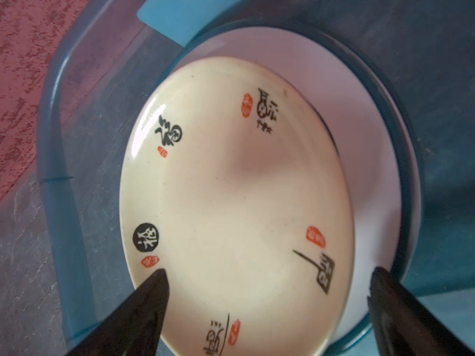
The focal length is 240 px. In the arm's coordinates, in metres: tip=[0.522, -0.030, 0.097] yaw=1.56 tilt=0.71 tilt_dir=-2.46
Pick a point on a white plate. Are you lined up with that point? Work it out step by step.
White plate: pixel (369, 150)
Spot straight below the gripper: (284, 263)
Gap right in the picture ~ 0.039 m
Gap up in the picture ~ 0.050 m
Picture right, in the arm's axes = (cos(yaw), sin(yaw)) = (cos(1.56), sin(1.56)) = (0.011, 1.000)
Picture up, in the arm's axes = (-sin(yaw), cos(yaw)) = (-1.000, 0.011)
Move = gap right * picture right + gap up * picture up = 0.039 * (0.011, 1.000) + 0.050 * (-1.000, 0.011) = (-0.050, 0.040) m
Target = tip + move = (0.522, -0.030) + (-0.050, 0.040) = (0.472, 0.010) m
Length of the move = sqrt((-0.050)**2 + 0.040**2) = 0.064 m
Lined up (within 0.02 m)? 0.064 >= 0.02, so no
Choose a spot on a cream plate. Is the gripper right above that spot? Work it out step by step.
Cream plate: pixel (234, 200)
Spot straight below the gripper: (284, 263)
Gap right in the picture ~ -0.030 m
Gap up in the picture ~ 0.027 m
Picture right, in the arm's axes = (cos(yaw), sin(yaw)) = (cos(1.56), sin(1.56)) = (0.011, 1.000)
Picture up, in the arm's axes = (-sin(yaw), cos(yaw)) = (-1.000, 0.011)
Move = gap right * picture right + gap up * picture up = -0.030 * (0.011, 1.000) + 0.027 * (-1.000, 0.011) = (-0.027, -0.030) m
Target = tip + move = (0.522, -0.030) + (-0.027, -0.030) = (0.495, -0.060) m
Length of the move = sqrt((-0.027)**2 + (-0.030)**2) = 0.040 m
Lined up (within 0.02 m)? 0.040 >= 0.02, so no
